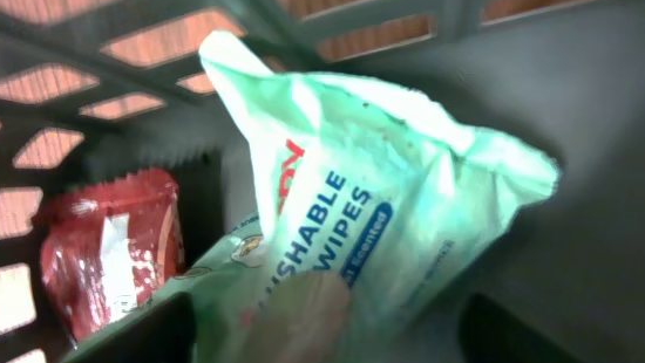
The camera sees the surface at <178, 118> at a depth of 116 mm.
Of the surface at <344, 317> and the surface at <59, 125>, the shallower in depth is the surface at <344, 317>.
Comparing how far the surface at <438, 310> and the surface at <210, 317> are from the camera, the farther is the surface at <438, 310>.
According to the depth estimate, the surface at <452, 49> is 98 mm from the camera.
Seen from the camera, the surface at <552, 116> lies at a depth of 98 mm.
